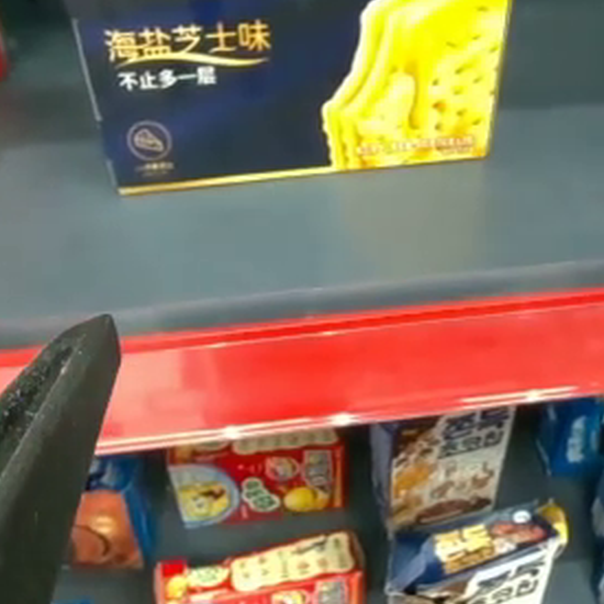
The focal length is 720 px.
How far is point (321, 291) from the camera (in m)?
0.240
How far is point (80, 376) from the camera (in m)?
0.107
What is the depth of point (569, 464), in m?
0.638
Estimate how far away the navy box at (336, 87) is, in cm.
26.6
